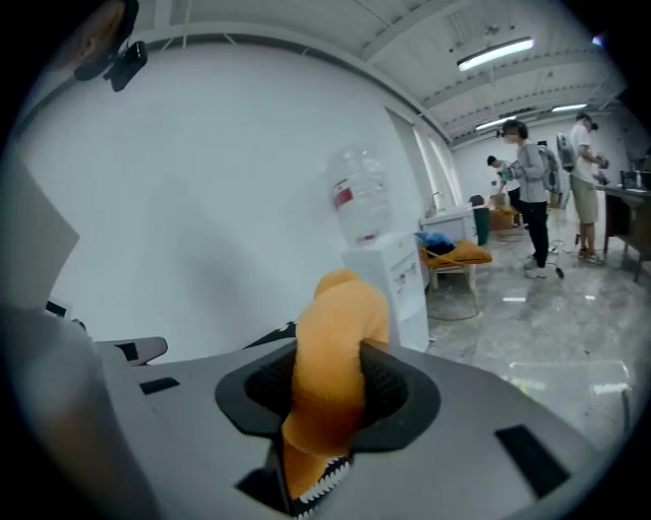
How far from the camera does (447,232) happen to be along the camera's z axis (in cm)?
132.9

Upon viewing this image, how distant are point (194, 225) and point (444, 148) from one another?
5852 mm

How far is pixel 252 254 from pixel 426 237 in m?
1.318

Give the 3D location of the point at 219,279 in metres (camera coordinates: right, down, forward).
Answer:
(-0.433, 0.069, 0.524)

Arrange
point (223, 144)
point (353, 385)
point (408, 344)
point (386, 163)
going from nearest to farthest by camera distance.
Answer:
point (353, 385)
point (223, 144)
point (408, 344)
point (386, 163)

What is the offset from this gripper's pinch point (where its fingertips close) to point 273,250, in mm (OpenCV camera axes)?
(-247, -105, 550)

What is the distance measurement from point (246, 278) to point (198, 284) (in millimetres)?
189

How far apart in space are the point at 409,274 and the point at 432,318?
83.0 cm

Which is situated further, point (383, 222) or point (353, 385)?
point (383, 222)

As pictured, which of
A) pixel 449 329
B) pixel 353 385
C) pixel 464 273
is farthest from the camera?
pixel 464 273

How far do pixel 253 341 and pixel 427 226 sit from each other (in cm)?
177.4

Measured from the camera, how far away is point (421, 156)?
92.54 inches

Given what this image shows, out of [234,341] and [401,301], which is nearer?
[234,341]

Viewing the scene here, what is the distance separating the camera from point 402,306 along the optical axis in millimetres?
731

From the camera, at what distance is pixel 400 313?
72.4 cm

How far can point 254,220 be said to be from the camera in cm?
61.2

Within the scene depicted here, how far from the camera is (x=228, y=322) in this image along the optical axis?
0.530m

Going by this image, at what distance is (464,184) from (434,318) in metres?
4.980

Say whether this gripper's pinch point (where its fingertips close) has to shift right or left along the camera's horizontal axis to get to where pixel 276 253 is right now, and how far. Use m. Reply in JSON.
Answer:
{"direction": "left", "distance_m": 0.235}

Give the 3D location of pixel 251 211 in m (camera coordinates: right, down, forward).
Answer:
(-0.338, -0.216, 0.605)

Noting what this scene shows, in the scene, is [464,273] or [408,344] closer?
[408,344]

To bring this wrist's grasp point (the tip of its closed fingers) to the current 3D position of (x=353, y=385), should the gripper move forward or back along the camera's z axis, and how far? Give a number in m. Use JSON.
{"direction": "back", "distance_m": 0.021}

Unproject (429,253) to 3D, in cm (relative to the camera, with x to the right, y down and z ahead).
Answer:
(72.6, -6.4, 102.4)

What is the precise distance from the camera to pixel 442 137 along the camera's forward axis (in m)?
3.415

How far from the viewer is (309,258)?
2.489ft

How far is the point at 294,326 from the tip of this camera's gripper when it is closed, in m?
0.605

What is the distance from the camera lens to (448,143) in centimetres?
360.2
